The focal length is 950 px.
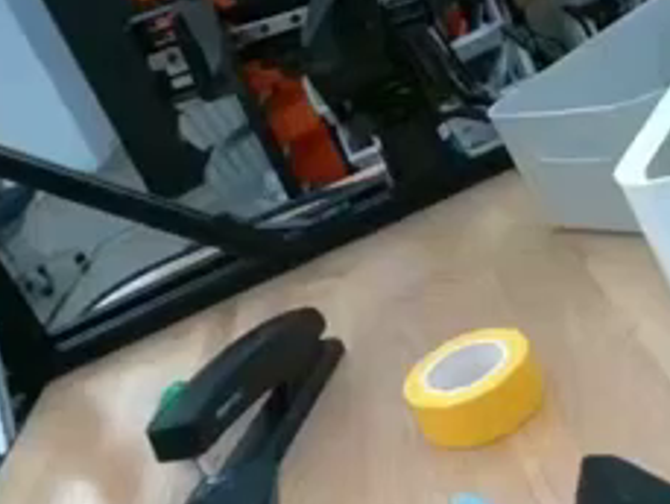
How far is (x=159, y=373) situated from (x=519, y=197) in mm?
290

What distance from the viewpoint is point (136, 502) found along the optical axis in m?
0.524

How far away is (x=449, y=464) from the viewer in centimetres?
41.6

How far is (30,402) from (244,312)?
203 millimetres

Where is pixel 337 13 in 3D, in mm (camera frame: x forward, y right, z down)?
(572, 2, -140)

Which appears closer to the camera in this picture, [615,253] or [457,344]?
[457,344]

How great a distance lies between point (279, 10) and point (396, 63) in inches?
5.58

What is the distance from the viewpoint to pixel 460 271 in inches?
23.83

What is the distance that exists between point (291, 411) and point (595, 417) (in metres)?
0.176

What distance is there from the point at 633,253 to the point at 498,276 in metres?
0.086

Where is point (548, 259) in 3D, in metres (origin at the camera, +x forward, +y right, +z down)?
(0.563, 0.127, 0.005)

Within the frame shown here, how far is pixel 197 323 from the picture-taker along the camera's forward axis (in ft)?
2.474

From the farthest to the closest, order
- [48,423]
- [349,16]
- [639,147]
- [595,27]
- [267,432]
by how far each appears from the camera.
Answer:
[595,27]
[48,423]
[349,16]
[267,432]
[639,147]

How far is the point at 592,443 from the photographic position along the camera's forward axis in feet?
1.256

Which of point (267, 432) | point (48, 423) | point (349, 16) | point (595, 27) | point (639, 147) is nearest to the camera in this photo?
point (639, 147)

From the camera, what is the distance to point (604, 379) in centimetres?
42.0

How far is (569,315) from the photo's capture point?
19.25 inches

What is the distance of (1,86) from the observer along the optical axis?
4.879 meters

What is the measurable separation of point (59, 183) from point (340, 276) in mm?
233

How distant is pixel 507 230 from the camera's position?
635 mm

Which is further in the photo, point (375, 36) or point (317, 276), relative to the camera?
point (317, 276)

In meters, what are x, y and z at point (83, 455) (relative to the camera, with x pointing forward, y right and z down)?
(0.620, -0.168, 0.136)

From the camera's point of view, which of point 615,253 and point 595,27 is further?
point 595,27
